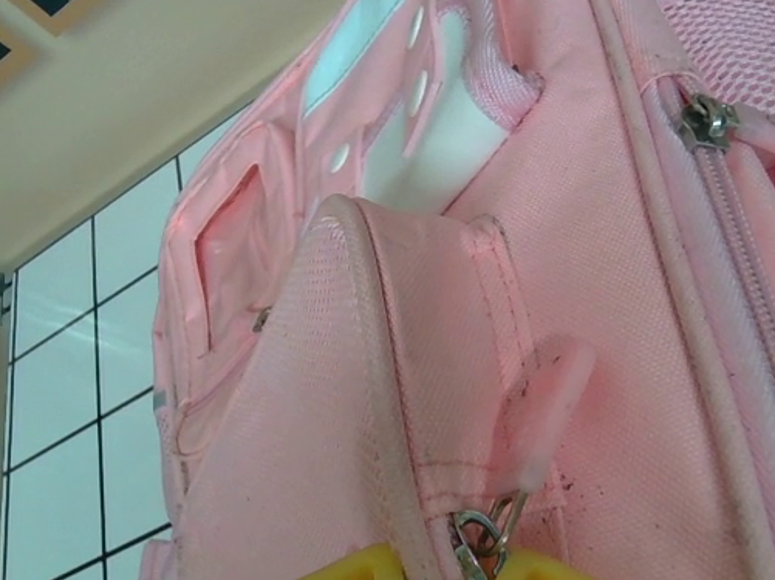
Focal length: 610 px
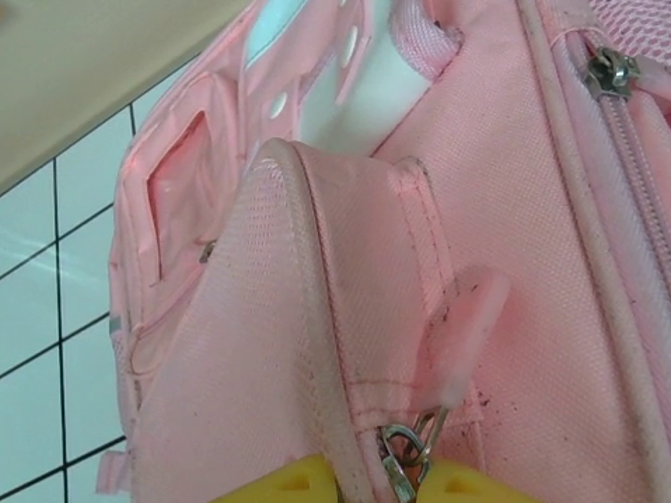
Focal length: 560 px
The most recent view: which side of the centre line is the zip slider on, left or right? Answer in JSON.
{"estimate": "right"}

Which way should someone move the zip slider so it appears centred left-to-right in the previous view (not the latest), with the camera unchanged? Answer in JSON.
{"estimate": "left"}

